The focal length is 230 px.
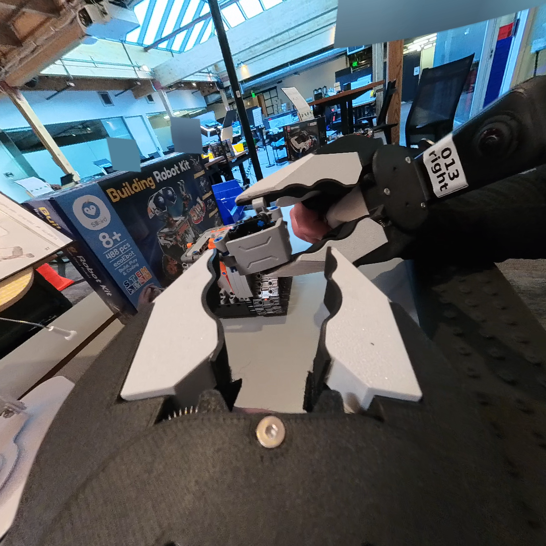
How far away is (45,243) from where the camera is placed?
10.61 inches

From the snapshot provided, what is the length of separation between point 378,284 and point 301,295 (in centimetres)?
11.5

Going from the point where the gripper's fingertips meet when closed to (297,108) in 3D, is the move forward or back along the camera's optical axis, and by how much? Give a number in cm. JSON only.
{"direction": "forward", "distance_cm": 170.5}

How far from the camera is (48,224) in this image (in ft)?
0.927

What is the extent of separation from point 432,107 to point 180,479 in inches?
103.68

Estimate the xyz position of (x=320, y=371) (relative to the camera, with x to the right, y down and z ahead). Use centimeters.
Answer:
(1.5, 3.1, 7.3)

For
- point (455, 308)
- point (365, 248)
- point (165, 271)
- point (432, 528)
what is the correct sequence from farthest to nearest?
point (165, 271), point (455, 308), point (365, 248), point (432, 528)

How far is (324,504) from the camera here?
40mm

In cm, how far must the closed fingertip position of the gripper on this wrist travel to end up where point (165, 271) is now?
33.4

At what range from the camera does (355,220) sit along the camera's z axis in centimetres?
16.9

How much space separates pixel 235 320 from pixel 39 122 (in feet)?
23.911

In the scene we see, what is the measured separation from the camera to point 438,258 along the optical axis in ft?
1.079

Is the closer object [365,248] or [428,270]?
[365,248]

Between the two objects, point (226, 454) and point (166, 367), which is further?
point (166, 367)

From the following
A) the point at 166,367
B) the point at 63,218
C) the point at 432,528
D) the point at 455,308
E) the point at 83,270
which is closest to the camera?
the point at 432,528

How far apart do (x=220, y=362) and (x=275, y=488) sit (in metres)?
0.037

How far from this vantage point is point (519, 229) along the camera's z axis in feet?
0.911

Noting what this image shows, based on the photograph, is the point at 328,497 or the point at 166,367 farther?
the point at 166,367

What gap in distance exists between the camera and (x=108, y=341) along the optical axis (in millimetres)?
385

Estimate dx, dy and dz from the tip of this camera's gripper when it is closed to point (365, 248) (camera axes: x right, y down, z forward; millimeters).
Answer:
(68, -2, 18)

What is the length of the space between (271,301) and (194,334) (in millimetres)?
237

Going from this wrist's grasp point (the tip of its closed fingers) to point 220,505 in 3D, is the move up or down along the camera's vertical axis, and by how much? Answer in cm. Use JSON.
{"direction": "down", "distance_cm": 5.6}

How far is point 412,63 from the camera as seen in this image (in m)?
4.676

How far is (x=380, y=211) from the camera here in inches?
6.99

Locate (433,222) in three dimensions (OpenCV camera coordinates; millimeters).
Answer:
(200, -63, 286)

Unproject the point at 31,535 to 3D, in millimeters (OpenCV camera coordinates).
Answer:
(-42, 45, 40)

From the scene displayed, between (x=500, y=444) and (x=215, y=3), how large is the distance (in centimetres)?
180.5
